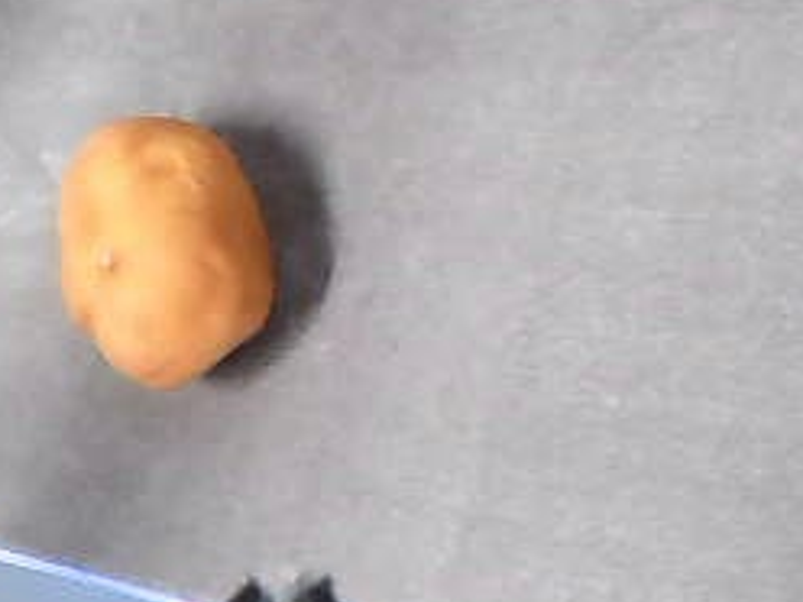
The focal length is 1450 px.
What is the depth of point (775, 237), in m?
0.382
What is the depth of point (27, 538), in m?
0.483
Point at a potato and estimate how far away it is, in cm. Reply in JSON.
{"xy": [163, 234], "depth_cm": 42.2}
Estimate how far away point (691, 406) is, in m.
0.381
